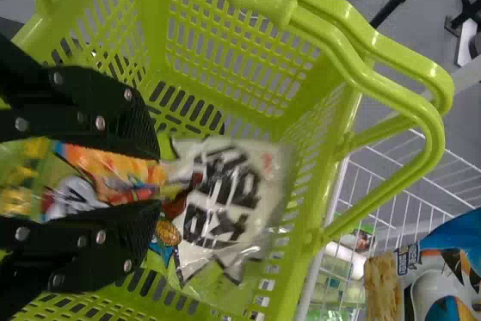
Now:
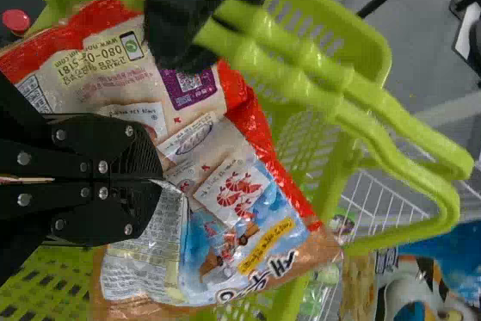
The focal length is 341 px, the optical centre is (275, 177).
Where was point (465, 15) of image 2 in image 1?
[461, 32]
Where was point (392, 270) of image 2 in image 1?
[416, 268]
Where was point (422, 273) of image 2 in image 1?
[451, 266]
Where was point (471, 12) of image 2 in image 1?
[467, 28]
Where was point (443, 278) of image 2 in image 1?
[473, 267]
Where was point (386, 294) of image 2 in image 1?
[413, 294]
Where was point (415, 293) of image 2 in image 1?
[444, 287]
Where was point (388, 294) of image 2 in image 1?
[415, 294]
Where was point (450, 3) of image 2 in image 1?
[445, 21]
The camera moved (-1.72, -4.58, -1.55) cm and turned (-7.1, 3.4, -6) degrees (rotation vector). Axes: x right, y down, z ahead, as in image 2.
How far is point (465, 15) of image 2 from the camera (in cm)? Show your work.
Same point in image 1: (461, 32)
Lens distortion: small
Corrected for the turn = (461, 32) rotated by (7.1, -3.4, 6) degrees = (462, 5)
Shift in y = 5 - 15 = -10 px
Pixels from centre = 5 - 177 = -172 px
Depth = (focal length * move down - pixels from centre * move ahead) / shift = (341 * (-4.58) - (-172) * (-1.55)) / (-10) = (-1561.78 - 266.6) / (-10) = -1828.38 / (-10) = 182.8 cm
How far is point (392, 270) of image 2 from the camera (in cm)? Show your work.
Same point in image 1: (416, 268)
Lens distortion: small
Corrected for the turn = (416, 268) rotated by (7.1, -3.4, 6) degrees = (382, 235)
Shift in y = 235 - 270 = -35 px
Pixels from centre = 235 - 177 = 58 px
Depth = (focal length * move down - pixels from centre * move ahead) / shift = (341 * (-4.58) - 58 * (-1.55)) / (-35) = (-1561.78 - (-89.9)) / (-35) = -1471.88 / (-35) = 42.1 cm
